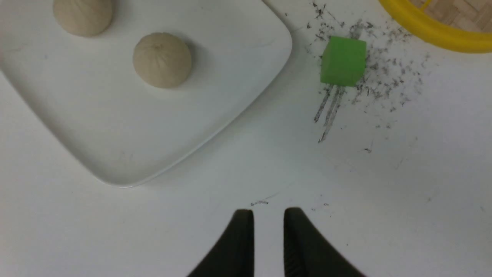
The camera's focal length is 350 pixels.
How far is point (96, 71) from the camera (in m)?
0.34
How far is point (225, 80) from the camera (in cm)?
34.9
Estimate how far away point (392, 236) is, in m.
0.32
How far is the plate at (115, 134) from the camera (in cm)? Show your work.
Physical size ~ 22.8 cm
Opposite edges: (18, 93), (260, 93)
Size in pixels = 260 - 18 = 242 px
Depth = focal length * physical size / size in pixels = 350 * 22.8 / 242 = 33.0 cm
